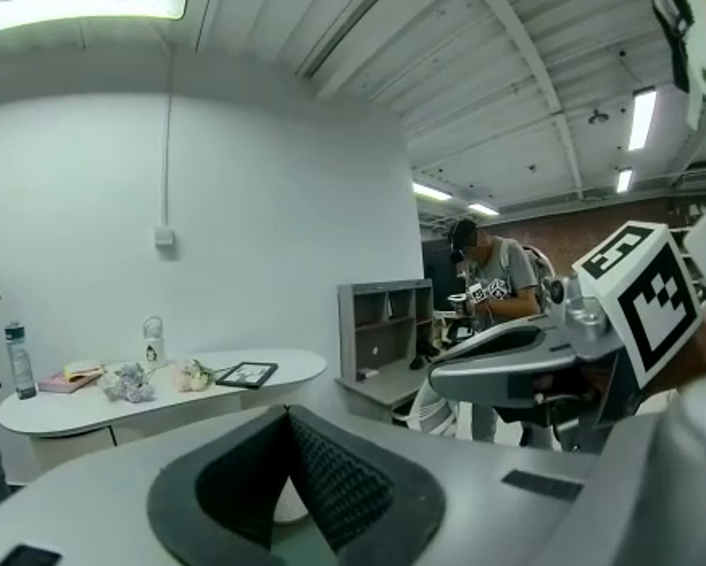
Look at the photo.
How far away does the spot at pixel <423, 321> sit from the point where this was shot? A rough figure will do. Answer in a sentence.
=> From the lens, the spot at pixel <423, 321> is about 6 ft away.
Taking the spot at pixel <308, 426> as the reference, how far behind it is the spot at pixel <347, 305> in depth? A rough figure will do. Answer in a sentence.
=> The spot at pixel <347, 305> is farther from the camera than the spot at pixel <308, 426> by 5 ft.
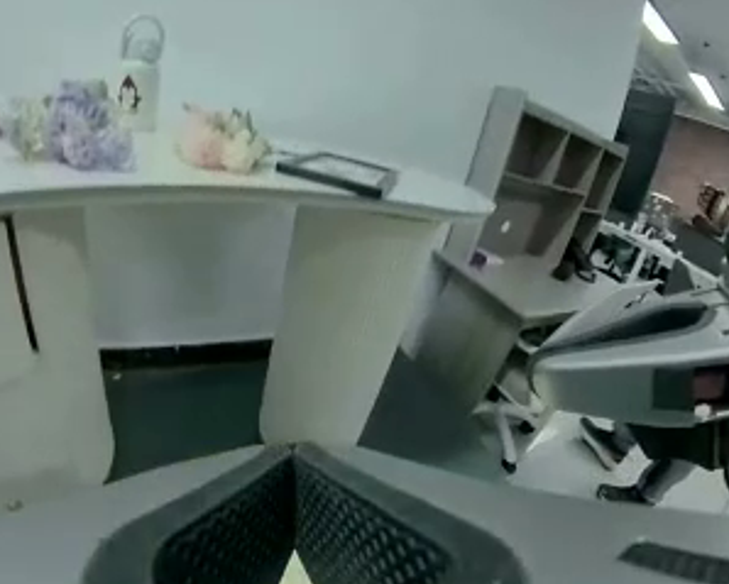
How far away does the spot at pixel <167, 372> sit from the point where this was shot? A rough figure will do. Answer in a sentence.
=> From the lens, the spot at pixel <167, 372> is about 3 ft away.
